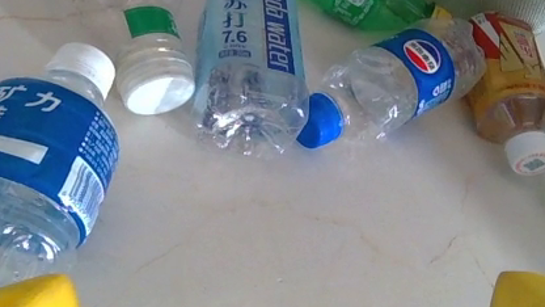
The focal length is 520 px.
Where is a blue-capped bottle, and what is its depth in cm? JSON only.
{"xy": [396, 79], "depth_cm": 31.3}
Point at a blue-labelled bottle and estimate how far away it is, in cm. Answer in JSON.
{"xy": [0, 213], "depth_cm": 17.3}
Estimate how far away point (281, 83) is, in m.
0.264
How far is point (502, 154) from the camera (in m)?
0.392
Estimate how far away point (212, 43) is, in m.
0.276
